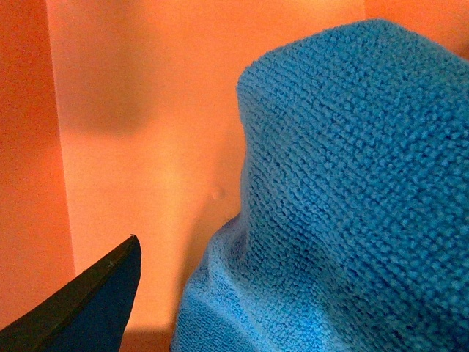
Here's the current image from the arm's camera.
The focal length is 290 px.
(1) If I wanted my jaws lined up with the blue towel at (342, 256), how far would I slide sideways?
Solution: Right: 1.6 cm
